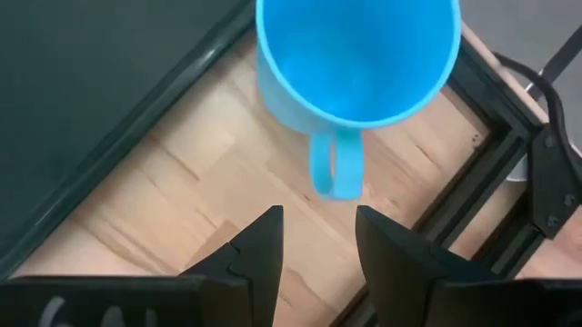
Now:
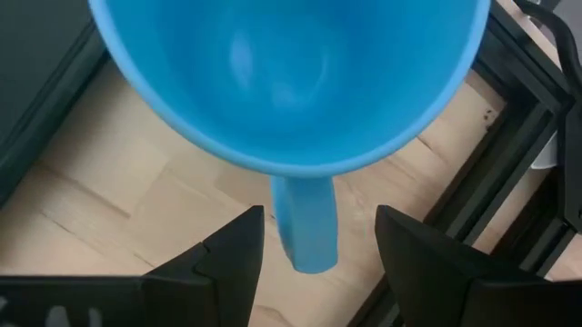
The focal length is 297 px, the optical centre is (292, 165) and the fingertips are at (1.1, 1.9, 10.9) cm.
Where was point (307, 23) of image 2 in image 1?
[347, 56]
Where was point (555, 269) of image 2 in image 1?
[527, 269]
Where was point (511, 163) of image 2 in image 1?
[491, 174]
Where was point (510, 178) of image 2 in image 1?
[490, 185]
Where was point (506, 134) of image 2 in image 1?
[488, 153]
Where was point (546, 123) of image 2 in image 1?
[518, 147]
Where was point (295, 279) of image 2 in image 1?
[315, 245]
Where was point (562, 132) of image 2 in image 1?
[530, 154]
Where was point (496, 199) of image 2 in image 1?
[478, 199]
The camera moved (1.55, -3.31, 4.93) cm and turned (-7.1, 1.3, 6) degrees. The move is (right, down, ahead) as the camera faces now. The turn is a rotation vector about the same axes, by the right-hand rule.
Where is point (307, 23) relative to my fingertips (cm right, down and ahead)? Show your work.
In image 1: (347, 56)
Lens distortion: small
Corrected for the turn = (347, 56) rotated by (7.1, -1.3, -6) degrees = (329, 7)
Shift in x = 329 - 307 = 22 px
Pixels from centre = 329 - 292 = 37 px
Depth = (focal length * move right - pixels from centre * move ahead) / shift = (297 * 1.55 - 37 * 4.93) / 22 = (460.35 - 182.41) / 22 = 277.94 / 22 = 12.6 cm
Right of the camera = (x - centre x) * depth / focal length = (307 - 292) * 12.6 / 297 = 0.6 cm
Down from the camera = (y - centre y) * depth / focal length = (23 - 165) * 12.6 / 297 = -6.0 cm
From the fingertips = (right, down, depth) - fingertips = (0.6, -6.0, 12.6) - (1.1, 1.9, 10.9) = (-0.5, -7.9, 1.7) cm
Would closing now pinch that exact spot? no
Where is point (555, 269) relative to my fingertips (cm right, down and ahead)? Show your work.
In image 1: (527, 269)
Lens distortion: small
Corrected for the turn = (527, 269) rotated by (7.1, -1.3, -6) degrees = (517, 205)
Shift in y = 205 - 269 = -64 px
Pixels from centre = 205 - 165 = 40 px
Depth = (focal length * move down - pixels from centre * move ahead) / shift = (297 * (-3.31) - 40 * 4.93) / (-64) = (-983.07 - 197.2) / (-64) = -1180.27 / (-64) = 18.4 cm
Right of the camera: about 16.5 cm
Down from the camera: about 6.5 cm
From the fingertips = (right, down, depth) - fingertips = (16.5, 6.5, 18.4) - (1.1, 1.9, 10.9) = (15.4, 4.6, 7.5) cm
Would closing now pinch that exact spot? no
